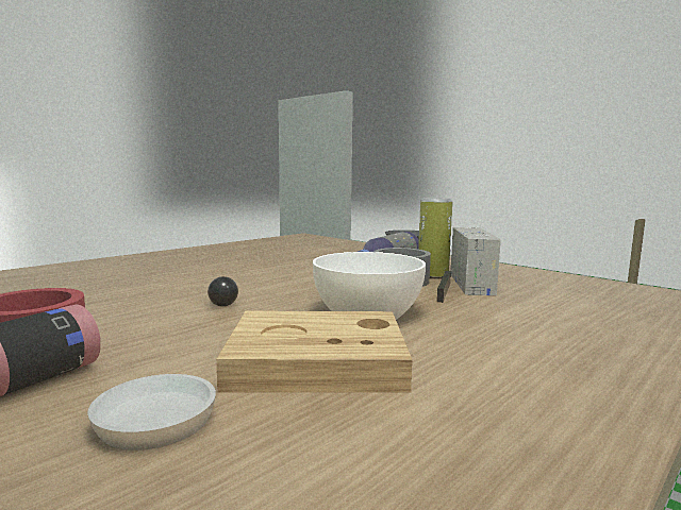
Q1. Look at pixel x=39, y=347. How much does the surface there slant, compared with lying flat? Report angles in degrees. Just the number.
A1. 71

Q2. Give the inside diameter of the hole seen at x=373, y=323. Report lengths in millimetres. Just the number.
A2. 33

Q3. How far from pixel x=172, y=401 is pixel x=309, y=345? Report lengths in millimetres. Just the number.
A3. 117

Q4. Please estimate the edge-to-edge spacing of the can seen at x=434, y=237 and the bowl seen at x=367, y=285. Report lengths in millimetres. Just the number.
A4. 156

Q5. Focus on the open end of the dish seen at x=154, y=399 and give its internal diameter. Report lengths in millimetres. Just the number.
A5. 78

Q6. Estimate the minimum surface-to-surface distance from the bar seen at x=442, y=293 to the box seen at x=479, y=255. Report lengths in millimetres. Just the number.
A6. 9

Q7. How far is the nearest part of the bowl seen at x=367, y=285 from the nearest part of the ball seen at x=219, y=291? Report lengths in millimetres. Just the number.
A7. 107

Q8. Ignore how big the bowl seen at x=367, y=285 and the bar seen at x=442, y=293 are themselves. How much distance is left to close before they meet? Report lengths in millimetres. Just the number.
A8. 52

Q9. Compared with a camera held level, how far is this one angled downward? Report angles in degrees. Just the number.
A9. 11

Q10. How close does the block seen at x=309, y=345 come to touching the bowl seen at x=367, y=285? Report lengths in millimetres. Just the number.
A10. 19

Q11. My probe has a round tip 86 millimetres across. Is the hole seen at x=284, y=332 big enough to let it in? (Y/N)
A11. N

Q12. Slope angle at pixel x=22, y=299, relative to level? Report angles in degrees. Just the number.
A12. 89

